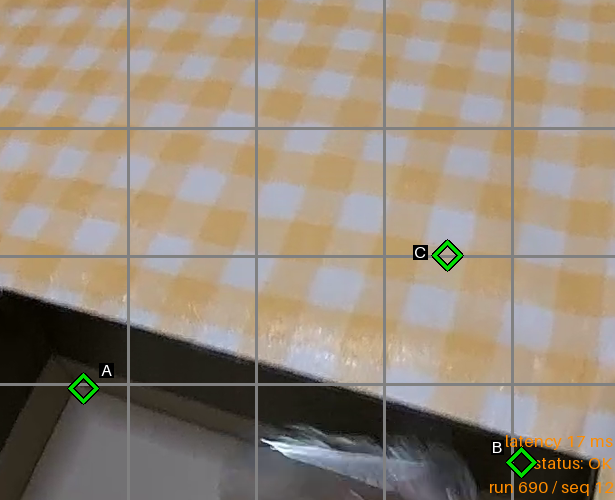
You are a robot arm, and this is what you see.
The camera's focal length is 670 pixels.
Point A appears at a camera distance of 257 mm.
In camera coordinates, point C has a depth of 275 mm.
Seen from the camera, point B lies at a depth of 167 mm.
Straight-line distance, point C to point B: 120 mm.
